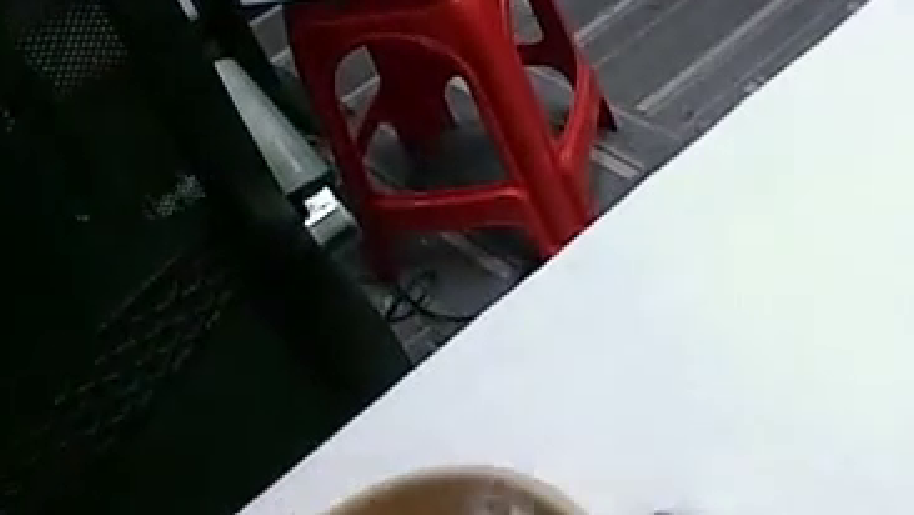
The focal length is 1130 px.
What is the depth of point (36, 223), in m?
0.508
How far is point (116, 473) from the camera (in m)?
0.624
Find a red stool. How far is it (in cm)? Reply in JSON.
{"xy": [440, 33], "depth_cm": 104.6}
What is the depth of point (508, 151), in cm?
111.5
